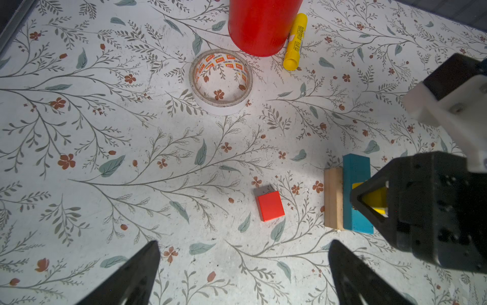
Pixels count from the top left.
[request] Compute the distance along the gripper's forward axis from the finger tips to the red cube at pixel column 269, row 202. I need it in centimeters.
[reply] 11.0
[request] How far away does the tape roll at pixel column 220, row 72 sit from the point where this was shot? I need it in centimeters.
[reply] 27.4
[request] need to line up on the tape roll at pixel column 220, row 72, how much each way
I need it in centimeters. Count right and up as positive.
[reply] [-3.3, 7.2]
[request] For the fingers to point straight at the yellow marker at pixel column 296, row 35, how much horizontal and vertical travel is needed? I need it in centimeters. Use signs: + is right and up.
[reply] [9.4, 12.3]
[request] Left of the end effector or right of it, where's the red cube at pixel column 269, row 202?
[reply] right
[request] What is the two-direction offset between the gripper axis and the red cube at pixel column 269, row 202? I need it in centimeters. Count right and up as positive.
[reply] [3.6, -6.6]
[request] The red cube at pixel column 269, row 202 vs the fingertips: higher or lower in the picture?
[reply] higher
